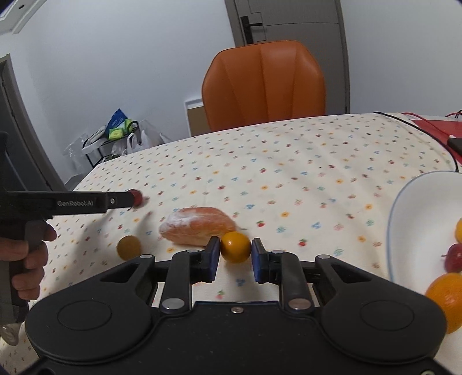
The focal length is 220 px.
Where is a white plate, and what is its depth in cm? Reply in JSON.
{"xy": [410, 219], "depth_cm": 13.3}
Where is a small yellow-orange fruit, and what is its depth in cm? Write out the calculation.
Position in the image: (235, 247)
Endpoints: (235, 231), (235, 263)
Apparent span = 263 - 231 = 32 px
Actual span ≈ 2.0 cm
Distance from the camera = focal length × actual span / apparent span = 220 × 2.0 / 32 = 13.8 cm
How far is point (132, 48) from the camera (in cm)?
136.7
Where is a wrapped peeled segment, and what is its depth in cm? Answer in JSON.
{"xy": [199, 225], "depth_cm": 17.6}
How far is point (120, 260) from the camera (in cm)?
20.0
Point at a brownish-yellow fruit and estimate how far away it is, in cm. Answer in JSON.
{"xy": [128, 246], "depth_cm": 19.1}
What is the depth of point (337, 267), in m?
0.080
